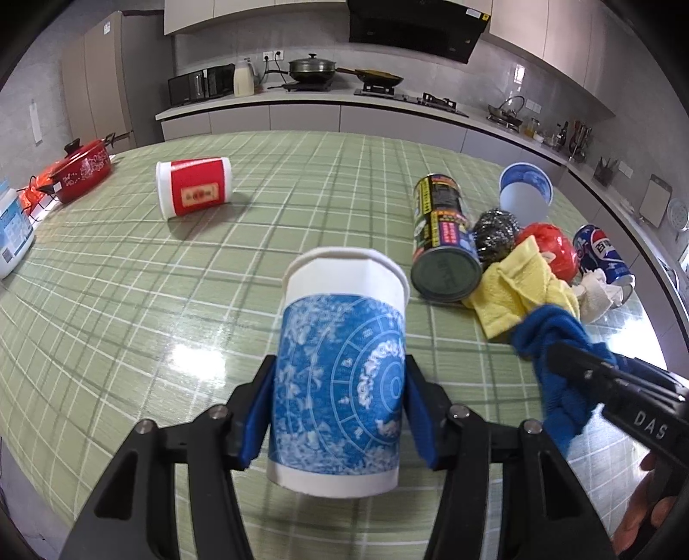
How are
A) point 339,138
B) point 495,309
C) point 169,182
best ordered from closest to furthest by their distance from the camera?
point 495,309 < point 169,182 < point 339,138

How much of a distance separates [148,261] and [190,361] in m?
0.127

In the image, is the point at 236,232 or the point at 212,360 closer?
the point at 212,360

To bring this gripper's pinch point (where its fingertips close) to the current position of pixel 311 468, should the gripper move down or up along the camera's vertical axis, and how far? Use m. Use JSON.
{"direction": "down", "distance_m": 0.019}

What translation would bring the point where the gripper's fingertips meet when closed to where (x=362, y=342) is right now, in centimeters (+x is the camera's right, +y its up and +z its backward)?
(0.9, 1.9, 4.9)

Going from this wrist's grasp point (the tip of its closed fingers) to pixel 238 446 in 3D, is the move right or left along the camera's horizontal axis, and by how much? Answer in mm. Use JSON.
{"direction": "left", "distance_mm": 27}

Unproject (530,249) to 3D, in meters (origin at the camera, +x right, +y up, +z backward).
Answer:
(0.160, 0.036, -0.169)

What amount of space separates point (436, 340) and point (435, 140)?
160.1cm

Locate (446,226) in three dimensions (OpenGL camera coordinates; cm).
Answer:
(8.1, 4.8, -17.4)

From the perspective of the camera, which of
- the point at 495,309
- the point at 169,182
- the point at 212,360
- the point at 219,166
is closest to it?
the point at 212,360

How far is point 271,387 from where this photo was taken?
0.092m

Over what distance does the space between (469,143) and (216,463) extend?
71.11 inches

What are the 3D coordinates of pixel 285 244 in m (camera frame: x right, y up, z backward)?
(-0.044, 0.043, -0.226)

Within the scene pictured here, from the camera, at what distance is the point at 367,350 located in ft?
0.265

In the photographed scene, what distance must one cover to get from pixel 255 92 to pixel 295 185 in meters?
1.707

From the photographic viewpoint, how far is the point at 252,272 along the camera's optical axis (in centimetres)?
20.2

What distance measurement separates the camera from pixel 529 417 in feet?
0.428

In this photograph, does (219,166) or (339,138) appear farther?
(339,138)

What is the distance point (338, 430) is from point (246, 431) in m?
0.028

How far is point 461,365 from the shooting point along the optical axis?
0.518 feet

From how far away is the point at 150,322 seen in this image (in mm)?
164

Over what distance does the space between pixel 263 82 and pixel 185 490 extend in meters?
2.211

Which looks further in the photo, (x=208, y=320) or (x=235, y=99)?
(x=235, y=99)

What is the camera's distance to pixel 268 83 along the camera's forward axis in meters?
1.460

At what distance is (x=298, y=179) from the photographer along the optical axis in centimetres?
31.0

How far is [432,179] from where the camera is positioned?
23.2cm

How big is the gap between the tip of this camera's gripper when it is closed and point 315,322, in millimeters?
52
